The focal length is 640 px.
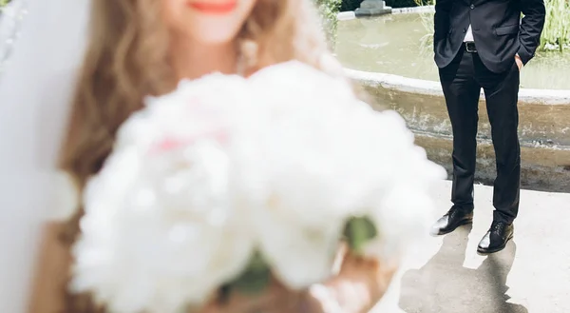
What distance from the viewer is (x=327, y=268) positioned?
0.72 metres

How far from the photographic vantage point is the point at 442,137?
12.4ft

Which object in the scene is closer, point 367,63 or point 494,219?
point 494,219

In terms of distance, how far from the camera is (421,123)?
388 centimetres

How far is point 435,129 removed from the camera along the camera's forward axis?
12.6 ft

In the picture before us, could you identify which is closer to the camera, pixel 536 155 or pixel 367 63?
pixel 536 155

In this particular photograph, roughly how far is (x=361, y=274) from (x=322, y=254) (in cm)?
11

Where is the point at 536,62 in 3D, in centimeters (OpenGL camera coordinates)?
(212, 79, -537)

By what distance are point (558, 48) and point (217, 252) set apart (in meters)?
5.55

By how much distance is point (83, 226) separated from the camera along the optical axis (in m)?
0.70

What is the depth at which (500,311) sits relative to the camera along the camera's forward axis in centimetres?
255

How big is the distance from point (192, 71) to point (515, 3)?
2214 millimetres

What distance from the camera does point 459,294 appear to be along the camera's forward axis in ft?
8.78

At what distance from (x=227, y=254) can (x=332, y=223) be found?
118 mm

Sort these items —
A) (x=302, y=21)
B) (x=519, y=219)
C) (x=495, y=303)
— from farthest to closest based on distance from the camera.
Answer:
1. (x=519, y=219)
2. (x=495, y=303)
3. (x=302, y=21)

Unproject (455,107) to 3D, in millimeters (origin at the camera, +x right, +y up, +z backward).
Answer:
(775, 225, -2898)

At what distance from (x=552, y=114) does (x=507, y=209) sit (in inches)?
38.8

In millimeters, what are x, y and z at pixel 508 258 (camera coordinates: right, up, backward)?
(1026, -466, -2924)

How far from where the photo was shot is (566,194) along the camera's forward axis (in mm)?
3549

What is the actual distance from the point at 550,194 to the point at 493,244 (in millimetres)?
846

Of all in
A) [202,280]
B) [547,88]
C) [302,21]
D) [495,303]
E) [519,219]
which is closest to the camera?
[202,280]

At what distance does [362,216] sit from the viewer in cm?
71

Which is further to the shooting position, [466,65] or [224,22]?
[466,65]
